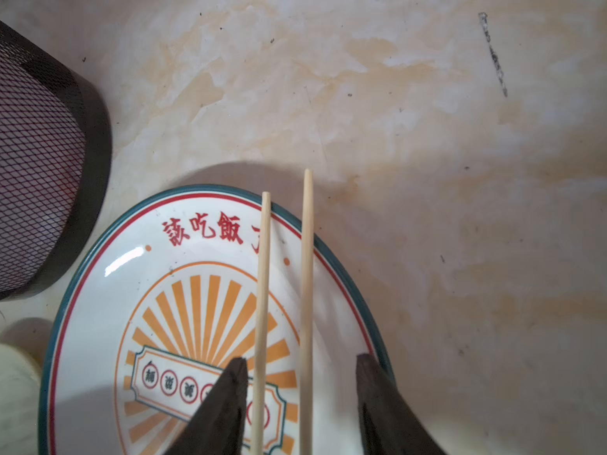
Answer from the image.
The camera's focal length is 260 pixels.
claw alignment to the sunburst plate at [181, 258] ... Left by 7.0 cm, up by 0.5 cm.
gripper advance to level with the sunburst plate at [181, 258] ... 6.8 cm.
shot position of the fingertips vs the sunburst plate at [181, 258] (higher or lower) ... Lower.
